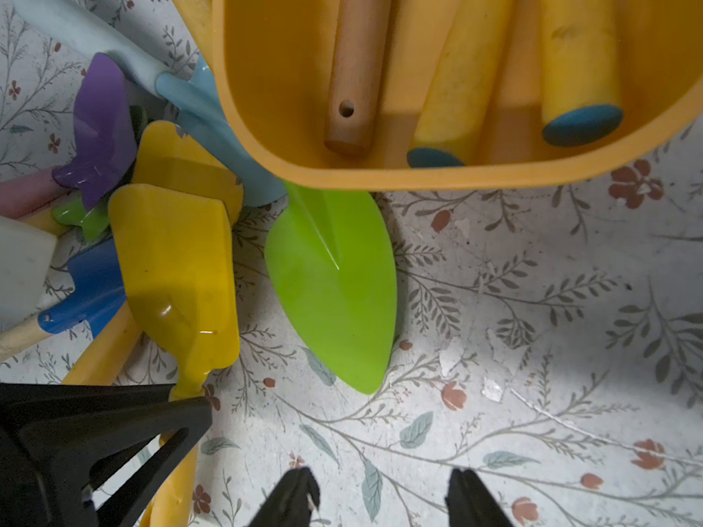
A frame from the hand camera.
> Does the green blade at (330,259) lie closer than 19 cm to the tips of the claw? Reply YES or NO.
YES
